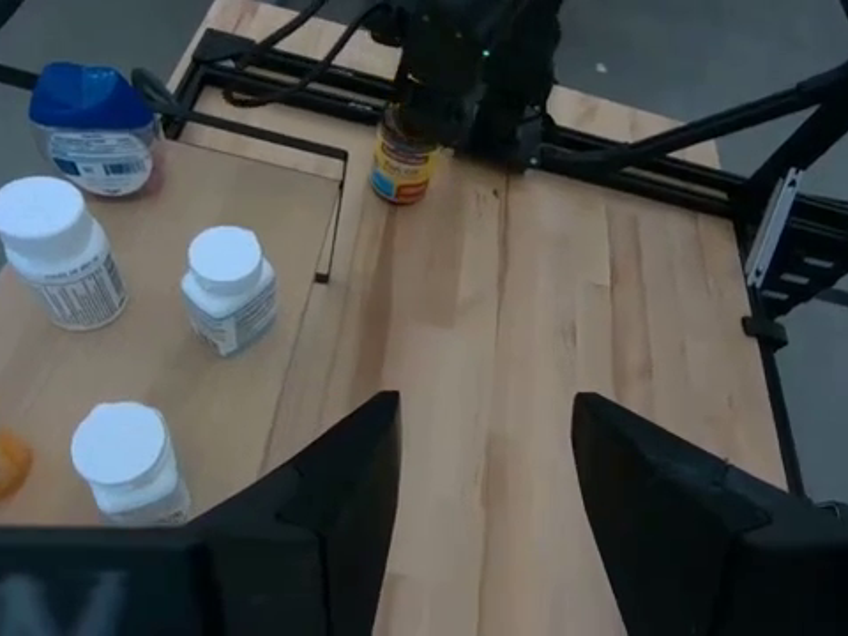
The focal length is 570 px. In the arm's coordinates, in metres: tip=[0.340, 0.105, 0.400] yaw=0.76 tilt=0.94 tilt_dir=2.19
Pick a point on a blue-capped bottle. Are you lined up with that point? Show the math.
Blue-capped bottle: at (89, 112)
Where the gripper would land if it went straight down: (358, 631)
Offset right in the picture ≈ -0.205 m
Offset up in the picture ≈ 0.257 m
Picture right, in the arm's axes = (cos(yaw), sin(yaw)) = (cos(0.76), sin(0.76)) = (0.725, 0.689)
Picture up, in the arm's axes = (-sin(yaw), cos(yaw)) = (-0.689, 0.725)
Move = offset right × picture right + offset up × picture up = -0.205 × (0.725, 0.689) + 0.257 × (-0.689, 0.725) = (-0.326, 0.045) m
Target = tip + move = (0.340, 0.105) + (-0.326, 0.045) = (0.014, 0.150) m
Length of the move = √((-0.326)² + 0.045²) = 0.329 m
Lined up (within 0.02 m)? 0.329 ≥ 0.02, so no
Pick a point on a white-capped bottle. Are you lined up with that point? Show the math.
White-capped bottle: at (124, 458)
Where the gripper would land if it went straight down: (358, 631)
Offset right in the picture ≈ -0.124 m
Offset up in the picture ≈ 0.045 m
Picture right, in the arm's axes = (cos(yaw), sin(yaw)) = (cos(0.76), sin(0.76)) = (0.725, 0.689)
Picture up, in the arm's axes = (-sin(yaw), cos(yaw)) = (-0.689, 0.725)
Move = offset right × picture right + offset up × picture up = -0.124 × (0.725, 0.689) + 0.045 × (-0.689, 0.725) = (-0.121, -0.053) m
Target = tip + move = (0.340, 0.105) + (-0.121, -0.053) = (0.219, 0.052) m
Length of the move = √((-0.121)² + (-0.053)²) = 0.132 m
Lined up (within 0.02 m)? 0.132 ≥ 0.02, so no
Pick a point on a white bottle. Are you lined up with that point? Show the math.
White bottle: at (53, 237)
Where the gripper would land if it went straight down: (358, 631)
Offset right in the picture ≈ -0.189 m
Offset up in the picture ≈ 0.154 m
Picture right, in the arm's axes = (cos(yaw), sin(yaw)) = (cos(0.76), sin(0.76)) = (0.725, 0.689)
Picture up, in the arm's axes = (-sin(yaw), cos(yaw)) = (-0.689, 0.725)
Move = offset right × picture right + offset up × picture up = -0.189 × (0.725, 0.689) + 0.154 × (-0.689, 0.725) = (-0.243, -0.019) m
Target = tip + move = (0.340, 0.105) + (-0.243, -0.019) = (0.097, 0.086) m
Length of the move = √((-0.243)² + (-0.019)²) = 0.244 m
Lined up (within 0.02 m)? 0.244 ≥ 0.02, so no
